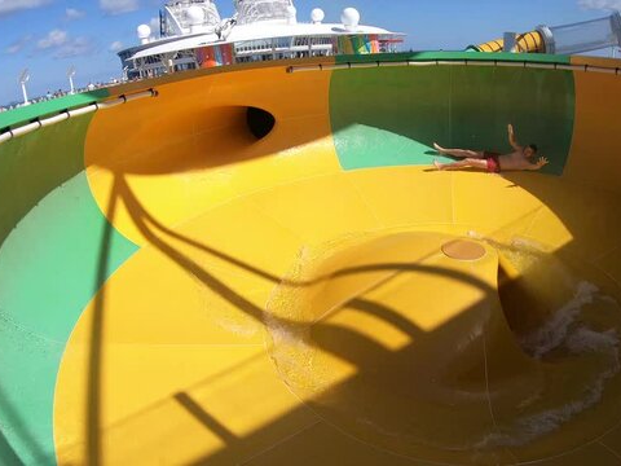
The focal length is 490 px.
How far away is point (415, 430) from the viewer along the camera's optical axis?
3983mm

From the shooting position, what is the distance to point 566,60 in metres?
6.53

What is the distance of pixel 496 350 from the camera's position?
453cm

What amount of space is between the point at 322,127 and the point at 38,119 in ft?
14.1

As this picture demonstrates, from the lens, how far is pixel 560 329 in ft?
16.6

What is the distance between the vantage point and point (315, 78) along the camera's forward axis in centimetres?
766

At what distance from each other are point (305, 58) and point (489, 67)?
2779 millimetres

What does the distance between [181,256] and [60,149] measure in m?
1.87

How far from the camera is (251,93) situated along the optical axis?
7441mm

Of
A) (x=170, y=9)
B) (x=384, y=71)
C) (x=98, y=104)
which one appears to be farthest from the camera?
(x=170, y=9)

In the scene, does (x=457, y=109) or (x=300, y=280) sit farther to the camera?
(x=457, y=109)

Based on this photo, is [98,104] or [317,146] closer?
[98,104]

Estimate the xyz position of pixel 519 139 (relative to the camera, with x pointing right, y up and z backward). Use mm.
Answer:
(3253, 1460, -7543)

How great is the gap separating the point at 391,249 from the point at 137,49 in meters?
33.3

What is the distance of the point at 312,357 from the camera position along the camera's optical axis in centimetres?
473

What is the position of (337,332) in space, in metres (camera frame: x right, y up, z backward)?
(0.27, -0.99, -4.87)

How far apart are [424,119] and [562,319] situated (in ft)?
13.4

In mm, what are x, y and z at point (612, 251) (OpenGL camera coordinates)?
(3542, -220, -5674)

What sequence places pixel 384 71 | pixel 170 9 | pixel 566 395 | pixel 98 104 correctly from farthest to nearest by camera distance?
pixel 170 9, pixel 384 71, pixel 98 104, pixel 566 395

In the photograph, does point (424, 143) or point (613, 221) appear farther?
point (424, 143)

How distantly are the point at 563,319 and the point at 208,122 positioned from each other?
228 inches

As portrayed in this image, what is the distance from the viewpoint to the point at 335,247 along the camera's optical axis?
20.4ft

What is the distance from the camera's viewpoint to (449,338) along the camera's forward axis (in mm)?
4564
